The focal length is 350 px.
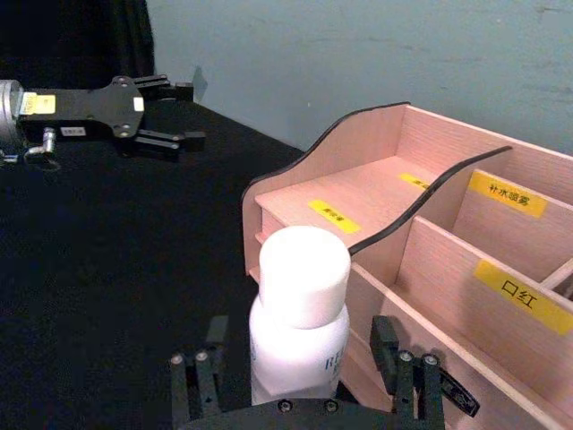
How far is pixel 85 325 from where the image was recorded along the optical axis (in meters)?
0.279

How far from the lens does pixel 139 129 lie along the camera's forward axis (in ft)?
1.011

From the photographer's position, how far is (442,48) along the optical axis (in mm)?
370

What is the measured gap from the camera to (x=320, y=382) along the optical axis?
148mm

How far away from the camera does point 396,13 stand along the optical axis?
39.4cm

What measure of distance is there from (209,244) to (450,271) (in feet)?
0.785

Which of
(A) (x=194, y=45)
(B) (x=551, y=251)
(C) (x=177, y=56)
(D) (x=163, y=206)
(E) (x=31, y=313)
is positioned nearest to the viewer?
(B) (x=551, y=251)

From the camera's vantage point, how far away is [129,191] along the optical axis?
0.458 m

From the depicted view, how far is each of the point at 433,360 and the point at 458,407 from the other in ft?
0.181

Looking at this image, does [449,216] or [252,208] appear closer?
[449,216]

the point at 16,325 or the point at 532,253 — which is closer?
the point at 532,253

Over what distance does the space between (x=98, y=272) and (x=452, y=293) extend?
0.989 ft

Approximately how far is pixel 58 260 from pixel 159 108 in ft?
1.639

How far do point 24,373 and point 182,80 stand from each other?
0.722 m

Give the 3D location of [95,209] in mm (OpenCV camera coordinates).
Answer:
(-225, -7, 418)

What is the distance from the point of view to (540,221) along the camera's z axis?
0.222 metres

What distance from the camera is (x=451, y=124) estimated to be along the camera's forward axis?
12.19 inches

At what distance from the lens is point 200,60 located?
73.6 cm

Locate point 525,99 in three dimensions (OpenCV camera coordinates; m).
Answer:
(0.227, -0.109, 0.330)

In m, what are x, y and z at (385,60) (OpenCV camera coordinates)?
(0.122, -0.187, 0.423)

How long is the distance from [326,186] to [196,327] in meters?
0.159

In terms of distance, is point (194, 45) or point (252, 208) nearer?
point (252, 208)

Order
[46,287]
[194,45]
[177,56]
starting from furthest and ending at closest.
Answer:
1. [177,56]
2. [194,45]
3. [46,287]
